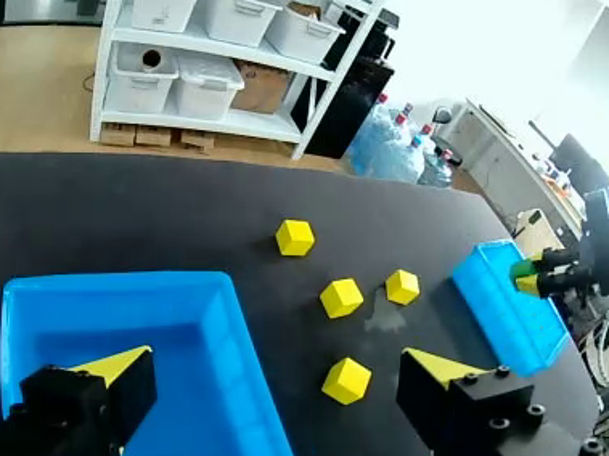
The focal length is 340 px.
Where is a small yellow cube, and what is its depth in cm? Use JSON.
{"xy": [341, 299], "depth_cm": 34.0}
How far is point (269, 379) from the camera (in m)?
0.282
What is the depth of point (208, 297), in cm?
26.4
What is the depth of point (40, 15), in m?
1.897
